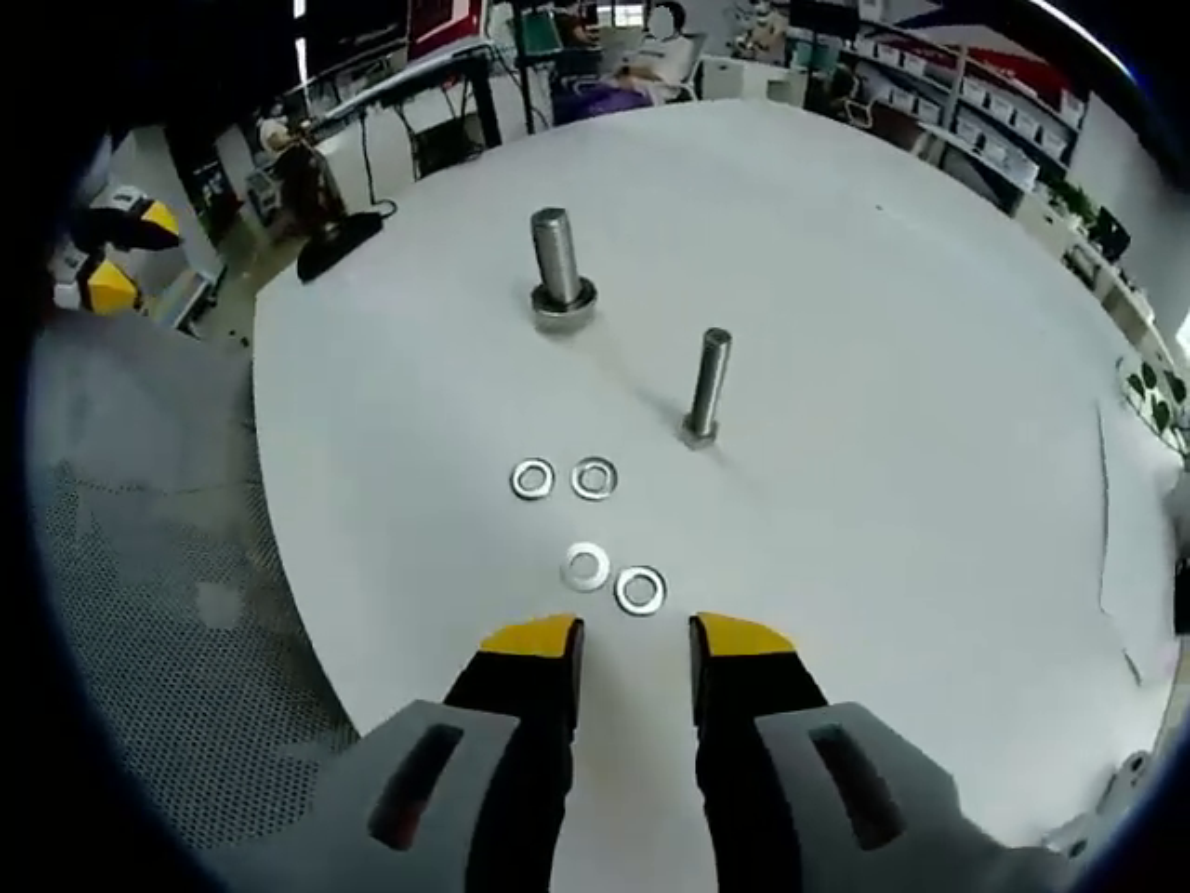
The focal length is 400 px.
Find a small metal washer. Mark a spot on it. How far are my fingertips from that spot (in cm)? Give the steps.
Where the fingertips would meet: at (654, 608), depth: about 12.8 cm
Small metal washer: at (629, 575), depth: about 14.3 cm
Ahead = object depth - fingertip depth = 14.3 - 12.8 = 1.5 cm
Right of the fingertips: about -0.8 cm
Down from the fingertips: about -0.7 cm
Distance = sqrt(ahead^2 + right^2 + down^2) = sqrt(1.5^2 + (-0.8)^2 + (-0.7)^2) = 1.8 cm
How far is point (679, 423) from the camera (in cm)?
17.7
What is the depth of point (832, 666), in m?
0.12
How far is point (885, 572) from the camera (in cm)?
13.5
